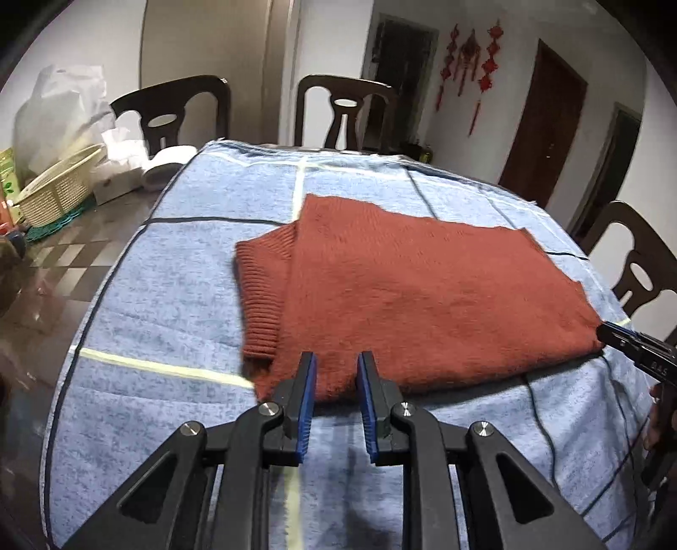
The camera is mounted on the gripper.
- is the spot at (436,115) nearer to camera compared to the spot at (216,269)
A) Yes
B) No
- B
- Please report the distance between the lens and the spot at (227,441).
A) 13 cm
B) 7 cm
- B
- Roughly how far is the spot at (160,262) from the spot at (227,441) in the actual scene?
A) 39 cm
B) 173 cm
C) 19 cm
D) 82 cm
- C
